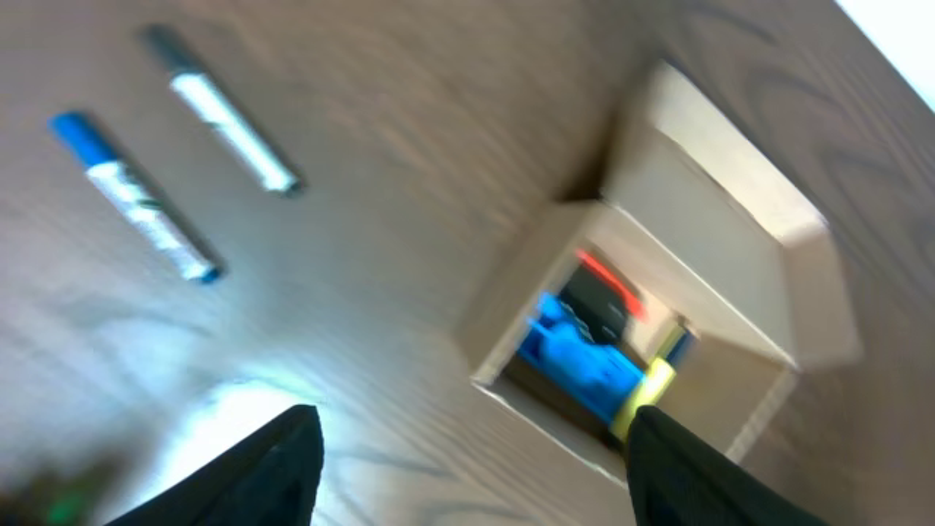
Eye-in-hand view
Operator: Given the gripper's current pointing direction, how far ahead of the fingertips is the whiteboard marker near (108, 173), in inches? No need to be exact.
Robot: 9 in
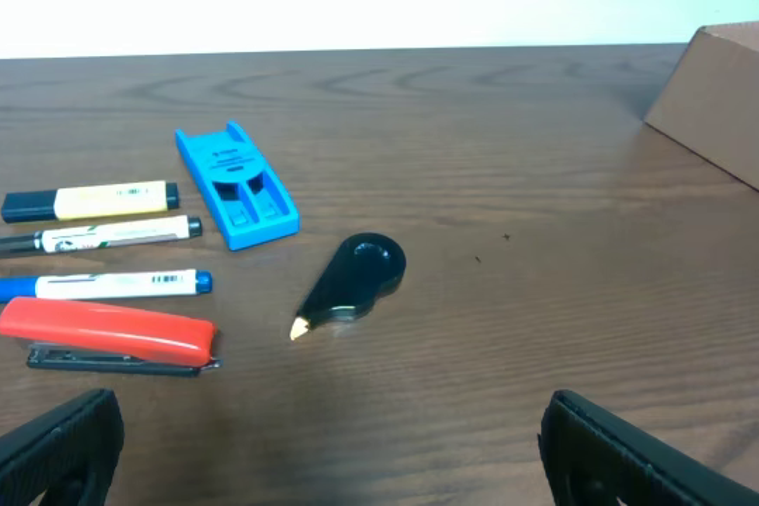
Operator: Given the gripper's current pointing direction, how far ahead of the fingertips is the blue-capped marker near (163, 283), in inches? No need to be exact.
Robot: 7 in
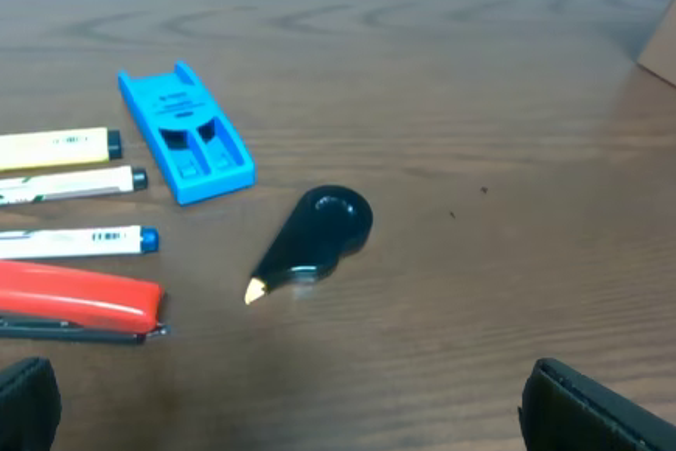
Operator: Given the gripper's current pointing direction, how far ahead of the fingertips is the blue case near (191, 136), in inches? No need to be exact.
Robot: 10 in
